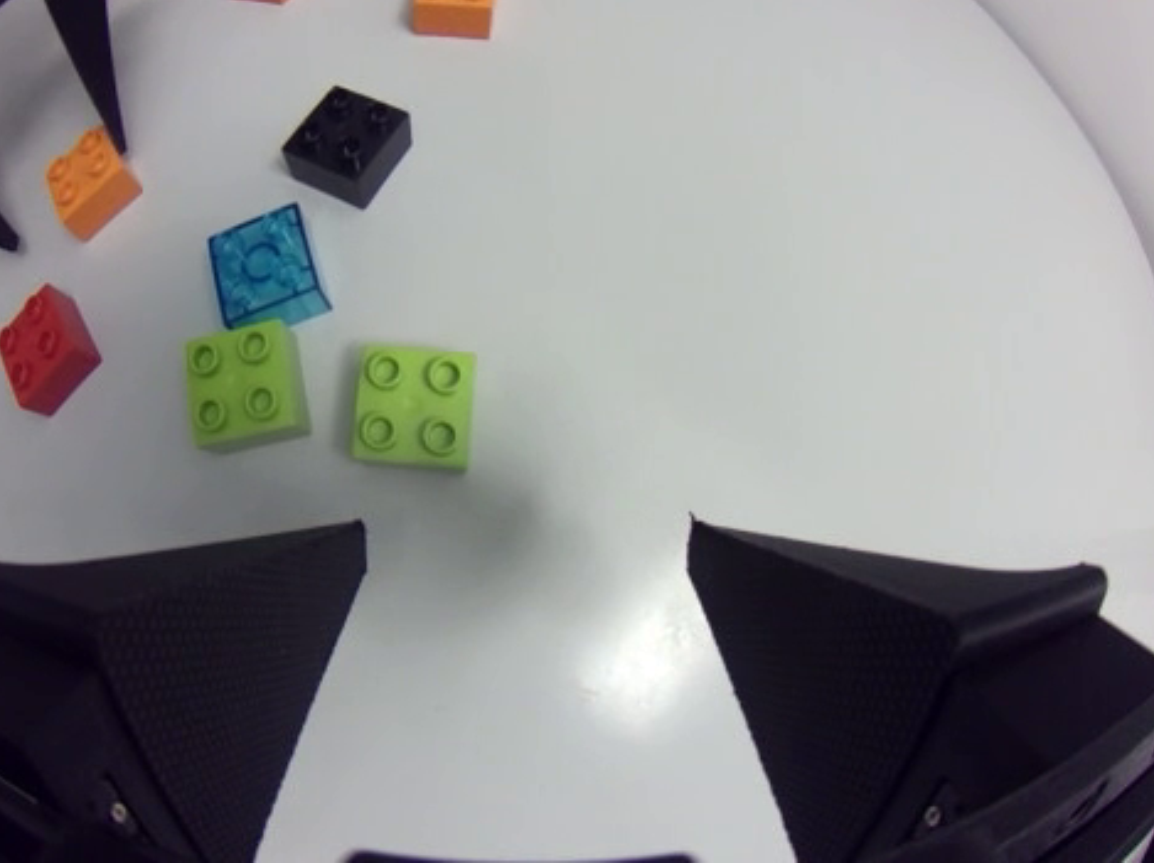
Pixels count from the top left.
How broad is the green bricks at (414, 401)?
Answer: 1.2 inches
